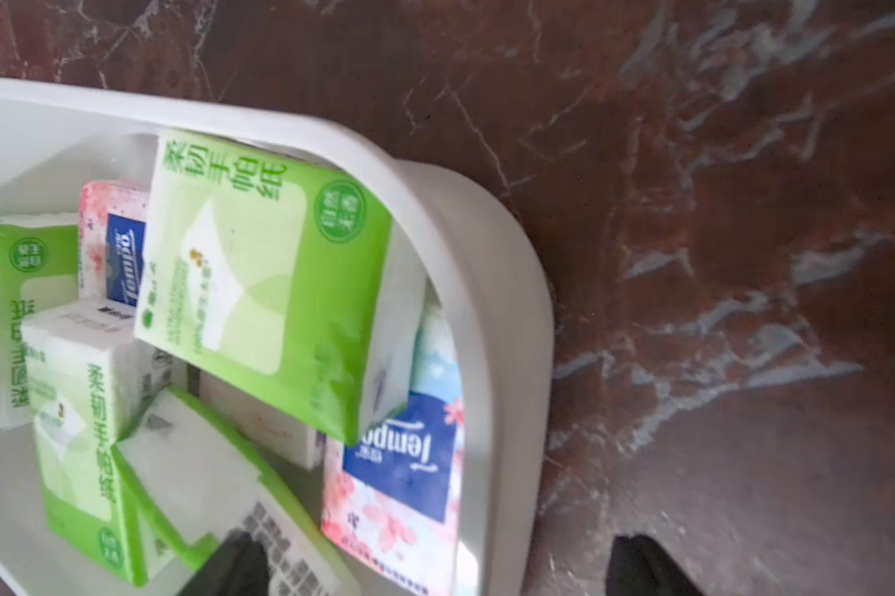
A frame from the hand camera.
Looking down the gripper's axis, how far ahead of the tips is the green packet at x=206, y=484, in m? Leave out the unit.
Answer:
0.042
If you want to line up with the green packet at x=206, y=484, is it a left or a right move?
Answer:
left
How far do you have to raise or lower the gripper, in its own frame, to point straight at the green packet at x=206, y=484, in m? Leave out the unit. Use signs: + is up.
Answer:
-0.033
